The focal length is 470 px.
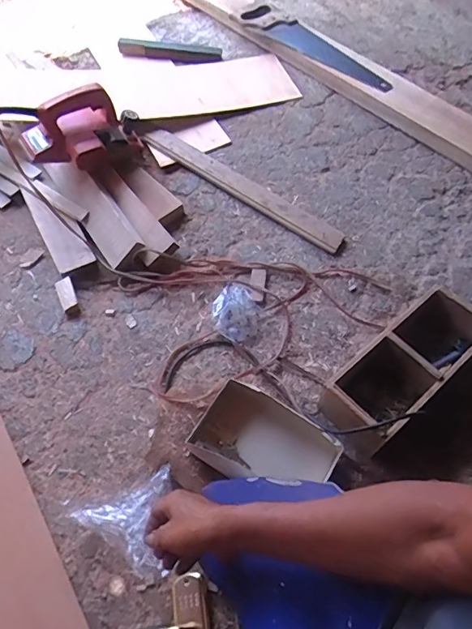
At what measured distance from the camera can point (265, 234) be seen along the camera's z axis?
3.384ft

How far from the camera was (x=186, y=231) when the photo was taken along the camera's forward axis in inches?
40.57

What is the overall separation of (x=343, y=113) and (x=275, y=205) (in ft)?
1.277

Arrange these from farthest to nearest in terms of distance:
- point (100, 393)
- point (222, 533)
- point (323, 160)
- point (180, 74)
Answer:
1. point (180, 74)
2. point (323, 160)
3. point (100, 393)
4. point (222, 533)

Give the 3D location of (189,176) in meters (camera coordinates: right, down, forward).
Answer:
(-0.111, -0.328, 1.113)

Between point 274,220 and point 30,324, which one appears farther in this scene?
point 274,220

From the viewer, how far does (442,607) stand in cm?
39.3

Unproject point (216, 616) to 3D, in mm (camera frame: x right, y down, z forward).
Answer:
(-28, 433, 671)

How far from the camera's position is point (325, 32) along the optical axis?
4.522 feet

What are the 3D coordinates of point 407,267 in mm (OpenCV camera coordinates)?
(363, -99, 992)

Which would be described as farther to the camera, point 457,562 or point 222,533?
point 222,533

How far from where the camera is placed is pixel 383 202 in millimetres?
1078

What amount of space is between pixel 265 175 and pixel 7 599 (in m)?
0.936

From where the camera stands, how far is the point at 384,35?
1.400 m

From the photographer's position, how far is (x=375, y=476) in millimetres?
769

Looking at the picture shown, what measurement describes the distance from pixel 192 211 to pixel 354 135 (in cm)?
45.9

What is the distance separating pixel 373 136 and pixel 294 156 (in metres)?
0.212

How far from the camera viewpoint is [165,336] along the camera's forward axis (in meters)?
0.904

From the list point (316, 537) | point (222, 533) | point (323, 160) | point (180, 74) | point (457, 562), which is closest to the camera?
point (457, 562)

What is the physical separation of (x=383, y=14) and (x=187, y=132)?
789 mm

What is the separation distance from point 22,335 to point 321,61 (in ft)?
3.386

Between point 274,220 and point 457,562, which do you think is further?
point 274,220

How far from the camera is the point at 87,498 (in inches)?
29.71
